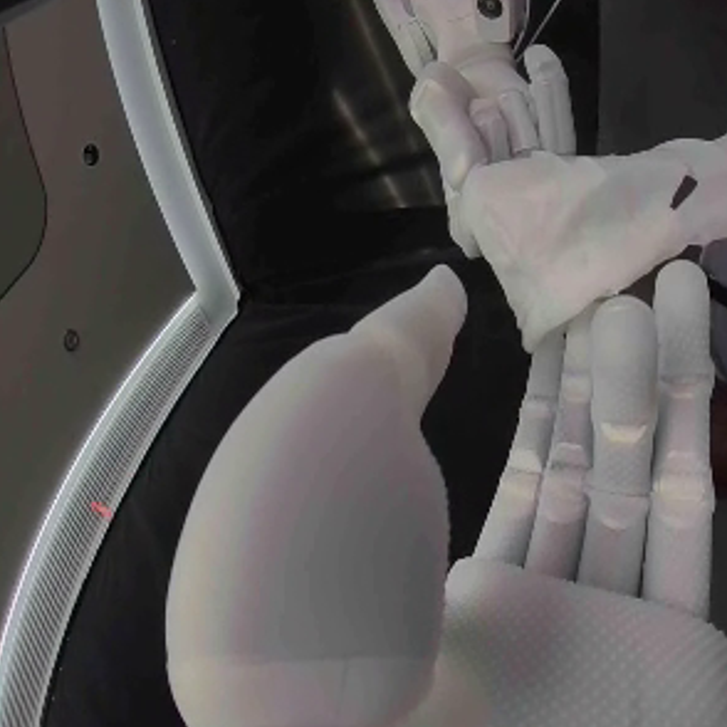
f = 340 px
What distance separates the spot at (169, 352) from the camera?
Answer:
about 129 centimetres
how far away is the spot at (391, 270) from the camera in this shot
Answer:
about 124 centimetres
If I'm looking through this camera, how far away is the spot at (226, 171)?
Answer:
about 126 centimetres
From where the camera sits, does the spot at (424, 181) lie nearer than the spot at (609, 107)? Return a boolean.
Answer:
false
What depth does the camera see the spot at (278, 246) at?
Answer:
about 138 centimetres
